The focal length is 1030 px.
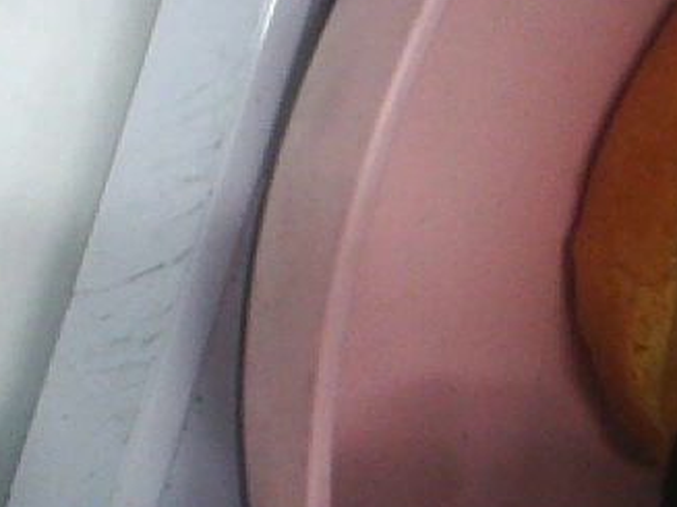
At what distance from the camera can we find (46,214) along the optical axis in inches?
6.64

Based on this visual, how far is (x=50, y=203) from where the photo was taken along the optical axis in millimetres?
169

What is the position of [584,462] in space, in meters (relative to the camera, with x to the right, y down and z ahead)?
(0.049, 0.041, 0.208)

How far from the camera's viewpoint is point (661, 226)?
7.23 inches

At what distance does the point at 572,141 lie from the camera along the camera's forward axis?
0.193 meters

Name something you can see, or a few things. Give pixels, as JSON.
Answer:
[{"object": "plate", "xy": [471, 388]}]

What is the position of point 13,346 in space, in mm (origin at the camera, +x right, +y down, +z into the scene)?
(-53, 15, 171)

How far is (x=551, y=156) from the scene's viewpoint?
7.48 inches

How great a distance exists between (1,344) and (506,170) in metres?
0.091

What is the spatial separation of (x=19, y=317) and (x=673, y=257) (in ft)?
0.367

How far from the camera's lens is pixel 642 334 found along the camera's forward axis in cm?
18.6

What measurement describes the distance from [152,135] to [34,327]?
0.141ft

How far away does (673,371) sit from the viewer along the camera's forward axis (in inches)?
7.38

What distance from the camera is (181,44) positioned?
0.494ft
